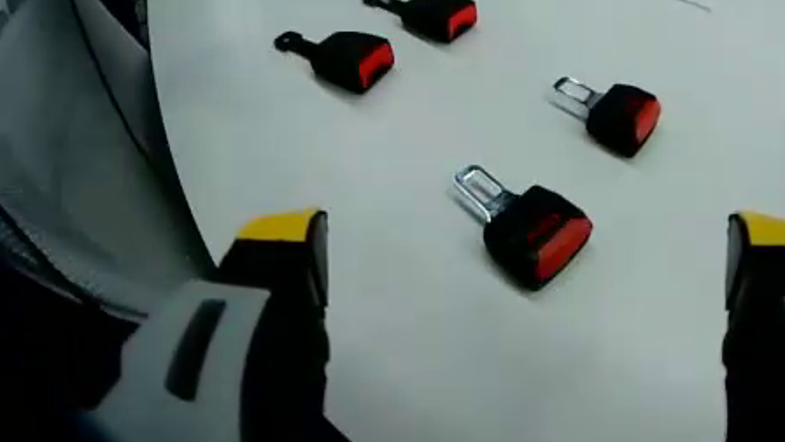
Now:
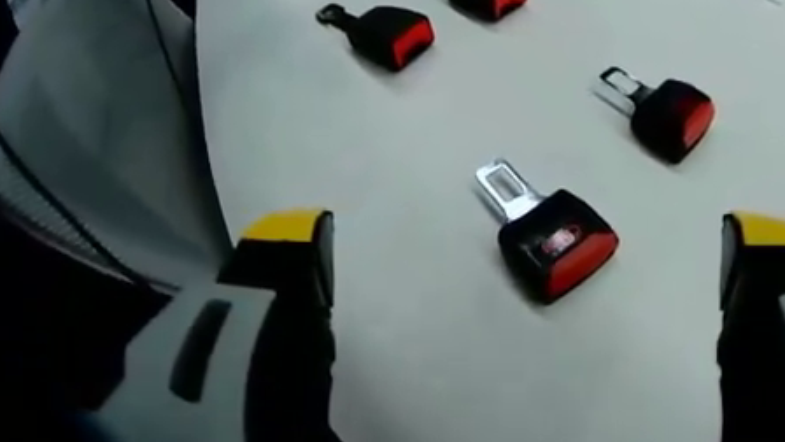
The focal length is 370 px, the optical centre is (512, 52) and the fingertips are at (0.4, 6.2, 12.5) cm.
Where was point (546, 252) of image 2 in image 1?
[531, 242]
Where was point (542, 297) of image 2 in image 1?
[529, 284]
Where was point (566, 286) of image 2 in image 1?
[552, 272]
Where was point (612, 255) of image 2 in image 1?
[587, 239]
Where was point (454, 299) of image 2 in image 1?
[447, 297]
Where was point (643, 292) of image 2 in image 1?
[620, 269]
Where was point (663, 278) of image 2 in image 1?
[635, 255]
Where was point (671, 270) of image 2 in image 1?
[642, 248]
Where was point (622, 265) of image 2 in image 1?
[596, 248]
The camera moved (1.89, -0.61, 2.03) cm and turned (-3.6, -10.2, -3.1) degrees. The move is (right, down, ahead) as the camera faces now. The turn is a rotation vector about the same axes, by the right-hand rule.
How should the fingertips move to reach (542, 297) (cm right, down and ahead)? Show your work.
In image 1: (529, 284)
Lens distortion: too large to triangulate
Depth ≈ 14.9 cm
Right of the camera ≈ 1.4 cm
Down from the camera ≈ 11.7 cm
Offset = (right, down, depth) - fingertips = (1.4, 11.7, 14.9) - (0.4, 6.2, 12.5) = (1.0, 5.5, 2.4) cm
Between the fingers? no
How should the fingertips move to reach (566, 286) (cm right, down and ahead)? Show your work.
In image 1: (552, 272)
Lens distortion: too large to triangulate
Depth ≈ 14.8 cm
Right of the camera ≈ 2.5 cm
Down from the camera ≈ 11.0 cm
Offset = (right, down, depth) - fingertips = (2.5, 11.0, 14.8) - (0.4, 6.2, 12.5) = (2.1, 4.8, 2.3) cm
Between the fingers? no
